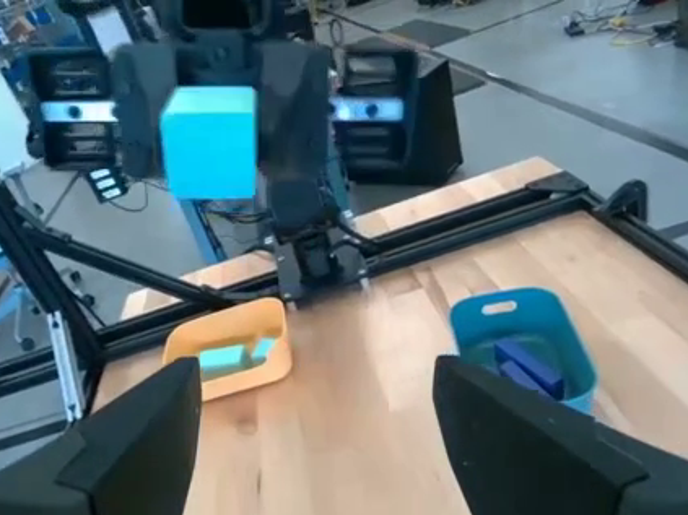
Straight-line range from the fingertips to the block at pixel 207,124: 11.0 cm.
